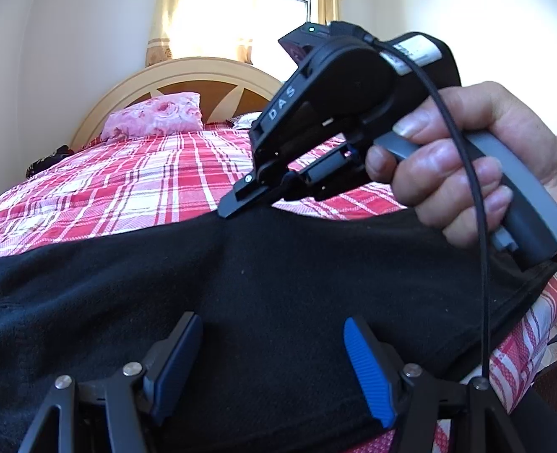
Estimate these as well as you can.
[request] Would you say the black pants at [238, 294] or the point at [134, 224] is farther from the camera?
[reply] point at [134, 224]
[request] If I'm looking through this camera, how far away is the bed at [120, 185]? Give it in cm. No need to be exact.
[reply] 33
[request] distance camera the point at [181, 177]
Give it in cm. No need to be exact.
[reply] 36
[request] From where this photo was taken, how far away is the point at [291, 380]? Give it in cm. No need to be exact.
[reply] 8
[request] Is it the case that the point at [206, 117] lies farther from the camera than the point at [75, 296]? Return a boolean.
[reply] True
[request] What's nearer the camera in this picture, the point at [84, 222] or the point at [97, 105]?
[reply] point at [84, 222]
